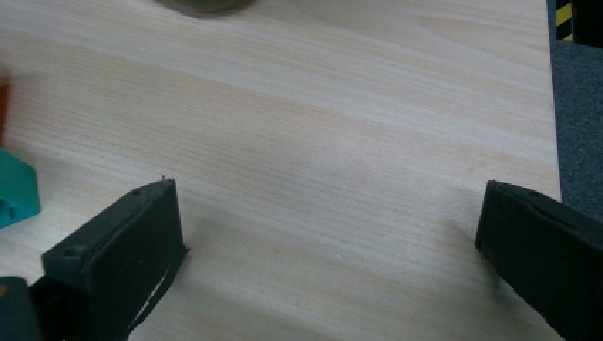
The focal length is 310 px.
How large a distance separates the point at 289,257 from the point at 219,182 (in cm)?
3.6

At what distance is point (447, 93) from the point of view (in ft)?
0.415

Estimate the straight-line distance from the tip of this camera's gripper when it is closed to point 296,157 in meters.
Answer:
0.015

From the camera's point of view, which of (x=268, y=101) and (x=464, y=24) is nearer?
(x=268, y=101)

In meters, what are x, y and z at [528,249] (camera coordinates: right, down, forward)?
(0.052, 0.018, 0.070)

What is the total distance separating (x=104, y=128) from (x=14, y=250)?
0.049 metres

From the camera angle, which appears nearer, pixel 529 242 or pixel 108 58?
pixel 529 242

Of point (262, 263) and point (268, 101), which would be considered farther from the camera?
point (268, 101)

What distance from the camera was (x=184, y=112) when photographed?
122 millimetres

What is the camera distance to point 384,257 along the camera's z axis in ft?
0.316

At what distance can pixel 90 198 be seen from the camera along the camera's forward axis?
10.5 cm

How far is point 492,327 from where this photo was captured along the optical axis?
87 mm

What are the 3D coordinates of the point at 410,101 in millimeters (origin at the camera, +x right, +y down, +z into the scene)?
(44, -28, 124)

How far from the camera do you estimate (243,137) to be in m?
0.117

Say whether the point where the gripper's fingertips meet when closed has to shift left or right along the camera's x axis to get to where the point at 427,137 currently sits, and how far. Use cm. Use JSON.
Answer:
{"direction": "right", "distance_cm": 3.9}

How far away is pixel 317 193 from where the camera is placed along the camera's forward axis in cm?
10.6

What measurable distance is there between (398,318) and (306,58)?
10.6 centimetres

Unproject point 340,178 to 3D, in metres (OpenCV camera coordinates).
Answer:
(0.014, 0.003, 0.109)

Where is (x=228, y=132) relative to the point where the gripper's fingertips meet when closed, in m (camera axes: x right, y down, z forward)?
(-0.037, -0.021, 0.005)

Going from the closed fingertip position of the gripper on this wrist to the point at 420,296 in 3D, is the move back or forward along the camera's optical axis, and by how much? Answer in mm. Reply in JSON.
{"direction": "back", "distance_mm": 21}

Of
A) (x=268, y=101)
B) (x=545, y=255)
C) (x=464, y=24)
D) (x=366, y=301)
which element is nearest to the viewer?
(x=545, y=255)

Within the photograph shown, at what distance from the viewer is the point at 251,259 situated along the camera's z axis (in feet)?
0.316

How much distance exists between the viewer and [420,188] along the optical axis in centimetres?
10.7

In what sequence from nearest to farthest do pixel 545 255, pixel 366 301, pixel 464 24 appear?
1. pixel 545 255
2. pixel 366 301
3. pixel 464 24

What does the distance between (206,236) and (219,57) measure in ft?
0.263

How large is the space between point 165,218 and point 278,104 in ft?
0.220
